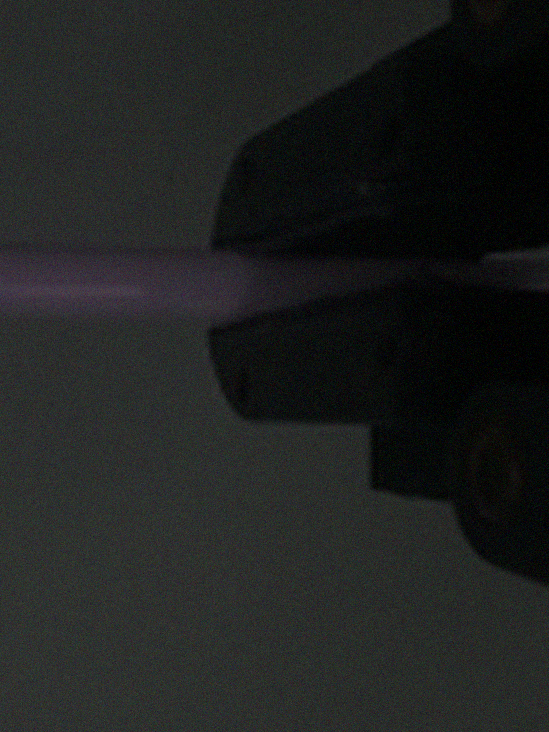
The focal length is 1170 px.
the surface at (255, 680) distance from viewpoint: 0.16 m.
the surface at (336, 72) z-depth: 0.13 m.
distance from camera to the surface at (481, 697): 0.15 m.
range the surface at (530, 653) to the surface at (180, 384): 0.06 m.
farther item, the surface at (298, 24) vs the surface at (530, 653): The surface at (530, 653).
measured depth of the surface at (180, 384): 0.14 m.
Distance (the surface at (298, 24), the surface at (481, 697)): 0.09 m.
